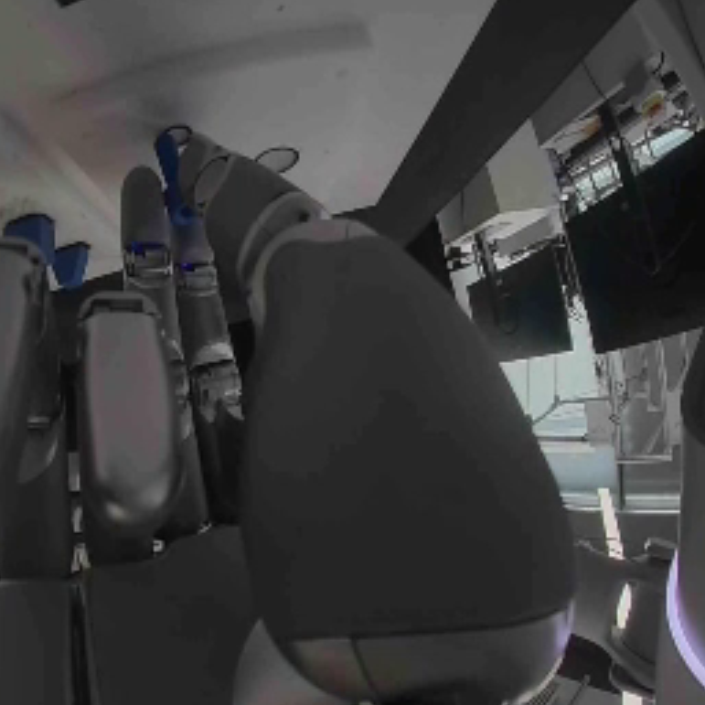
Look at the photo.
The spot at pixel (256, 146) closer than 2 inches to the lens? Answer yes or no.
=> No.
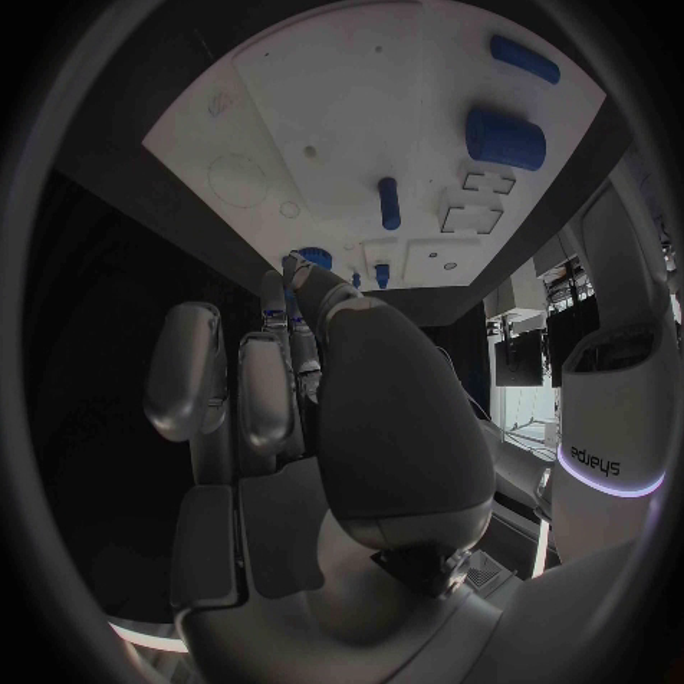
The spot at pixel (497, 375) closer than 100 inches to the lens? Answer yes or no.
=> Yes.
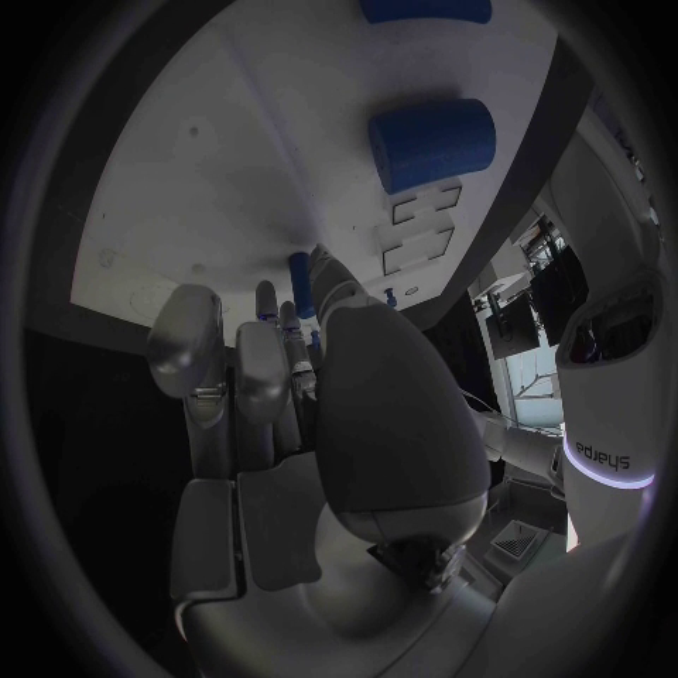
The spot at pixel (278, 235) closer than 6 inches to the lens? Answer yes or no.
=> Yes.
